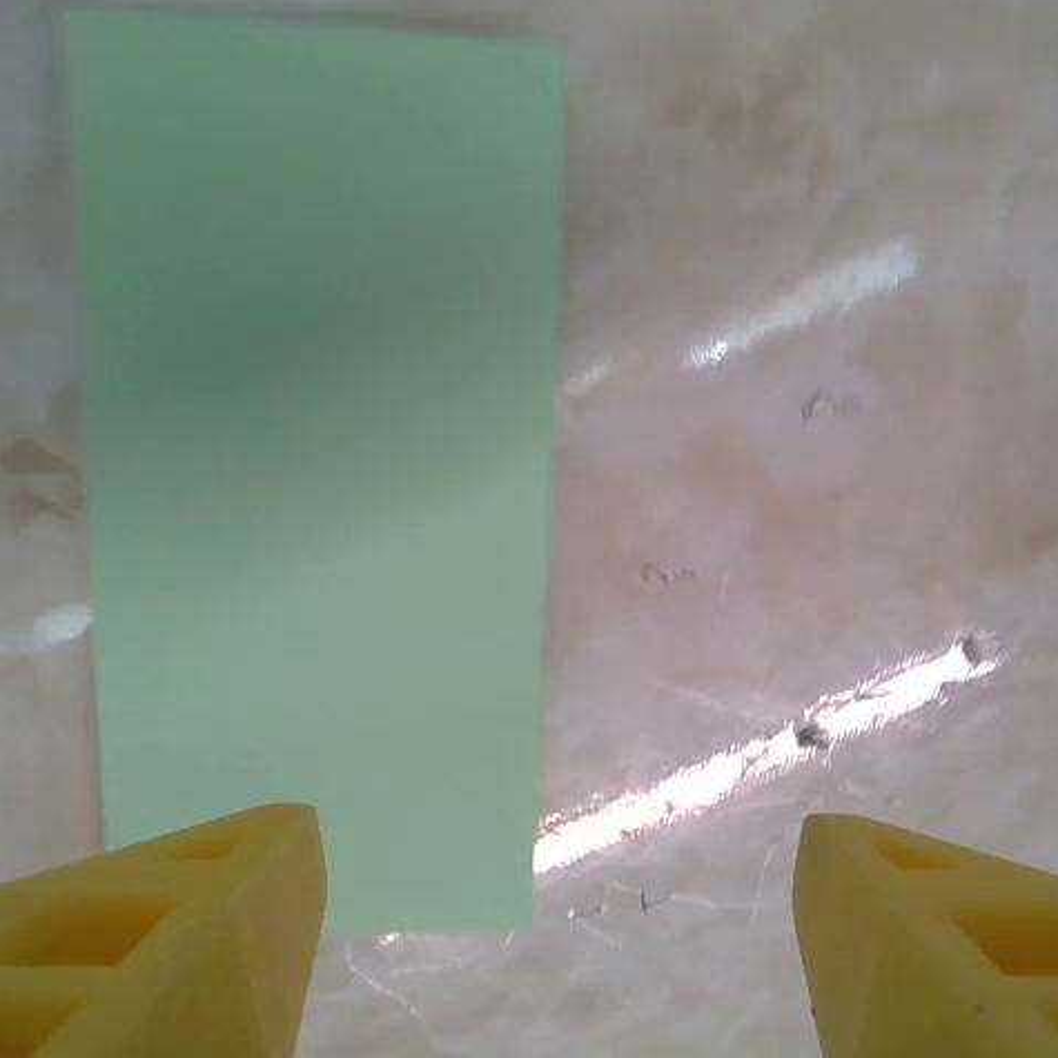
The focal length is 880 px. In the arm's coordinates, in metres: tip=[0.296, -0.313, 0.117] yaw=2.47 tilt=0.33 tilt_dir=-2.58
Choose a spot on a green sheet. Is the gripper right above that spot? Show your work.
Green sheet: at (317, 210)
Going straight down, the gripper lands at: (506, 610)
Offset right in the image ≈ -0.041 m
Offset up in the image ≈ 0.089 m
Image right, in the arm's axes = (cos(yaw), sin(yaw)) = (cos(2.47), sin(2.47)) = (-0.783, 0.622)
Image up, in the arm's axes = (-sin(yaw), cos(yaw)) = (-0.622, -0.783)
Move = offset right × image right + offset up × image up = -0.041 × (-0.783, 0.622) + 0.089 × (-0.622, -0.783) = (-0.023, -0.095) m
Goal = tip + move = (0.296, -0.313) + (-0.023, -0.095) = (0.273, -0.408) m
Distance to move = √((-0.023)² + (-0.095)²) = 0.098 m
Lined up (within 0.02 m)? 0.098 ≥ 0.02, so no
